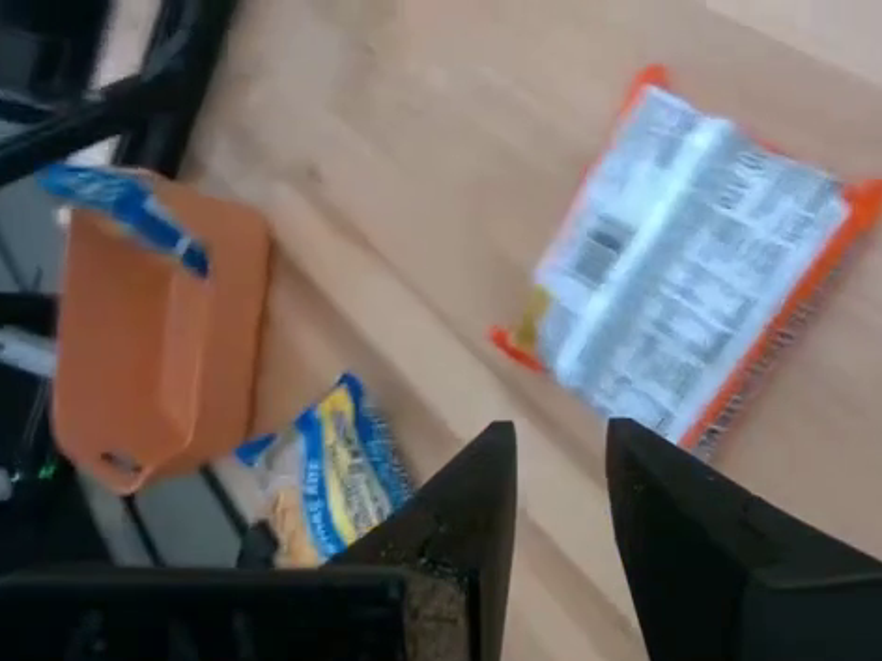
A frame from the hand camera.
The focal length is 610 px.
* **sideways offset of the orange-and-white packet near 711,232 from fingertips:** right by 7 centimetres
* **the blue-and-yellow Maruchan noodle packet near 329,465 left/right of gripper:** left
* **the orange-and-white packet near 711,232 forward offset from the fingertips along the approach axis:** 13 centimetres
* **the blue-and-yellow Maruchan noodle packet near 329,465 z-depth:** 35 centimetres
